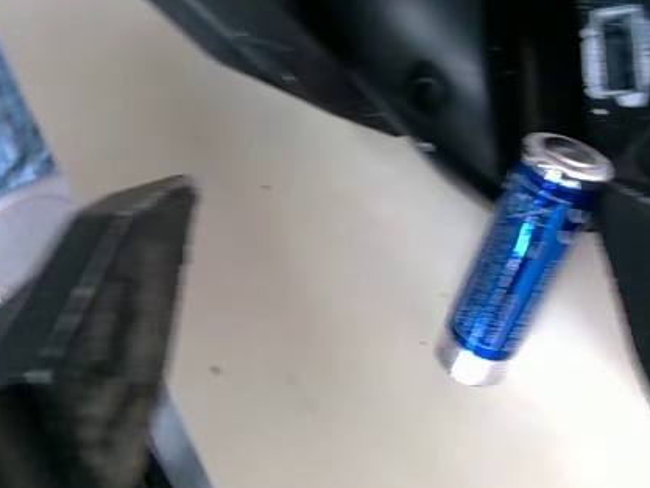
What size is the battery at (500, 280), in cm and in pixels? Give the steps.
Actual size ~ 4.8 cm
Endpoints: (450, 373), (578, 140)
Size in the image = sqrt((578 - 450)**2 + (373 - 140)**2) = 266 px
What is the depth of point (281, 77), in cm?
11.8
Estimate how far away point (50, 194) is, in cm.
41.6
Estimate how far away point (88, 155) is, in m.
0.171
